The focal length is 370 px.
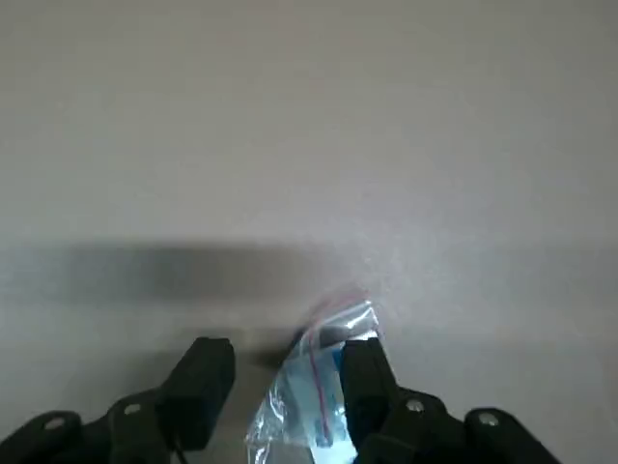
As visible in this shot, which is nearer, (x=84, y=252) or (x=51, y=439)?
(x=51, y=439)

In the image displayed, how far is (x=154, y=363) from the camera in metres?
0.188

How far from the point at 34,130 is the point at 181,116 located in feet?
0.247

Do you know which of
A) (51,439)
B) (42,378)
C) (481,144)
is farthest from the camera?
(481,144)

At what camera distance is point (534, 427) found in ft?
0.655

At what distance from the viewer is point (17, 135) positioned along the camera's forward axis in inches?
7.55

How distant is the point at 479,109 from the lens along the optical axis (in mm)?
213

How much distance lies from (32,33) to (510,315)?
298 mm

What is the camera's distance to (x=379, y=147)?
0.206 metres

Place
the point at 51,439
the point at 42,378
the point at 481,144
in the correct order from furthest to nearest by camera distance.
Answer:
the point at 481,144
the point at 42,378
the point at 51,439

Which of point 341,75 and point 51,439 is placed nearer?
point 51,439

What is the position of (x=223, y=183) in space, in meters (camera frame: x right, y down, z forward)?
(-0.047, -0.028, 0.198)

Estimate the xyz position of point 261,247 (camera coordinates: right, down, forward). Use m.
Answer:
(-0.027, 0.006, 0.197)

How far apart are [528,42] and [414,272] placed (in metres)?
0.153

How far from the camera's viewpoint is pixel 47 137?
19.3cm

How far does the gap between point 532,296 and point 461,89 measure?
0.405 feet

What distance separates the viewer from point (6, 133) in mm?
191

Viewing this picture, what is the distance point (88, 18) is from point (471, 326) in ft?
0.872

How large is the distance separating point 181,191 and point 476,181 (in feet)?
0.531

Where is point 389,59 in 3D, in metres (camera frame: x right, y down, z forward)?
(0.044, -0.100, 0.211)

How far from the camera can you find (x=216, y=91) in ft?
0.662

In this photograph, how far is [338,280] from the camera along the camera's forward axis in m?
0.198
